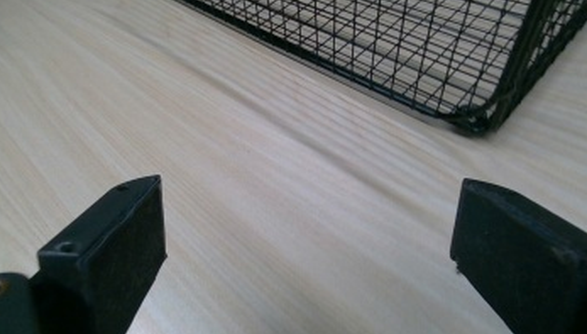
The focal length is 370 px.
The camera is separated from pixel x=347, y=268 by one hundred fifty-nine millimetres.
The camera is separated from pixel x=12, y=27 by three hundred twenty-four millimetres.
The camera is separated from pixel x=87, y=73 by two hundred sixty-seven millimetres.
The camera is separated from pixel x=213, y=116 by two hundred twenty-three millimetres.
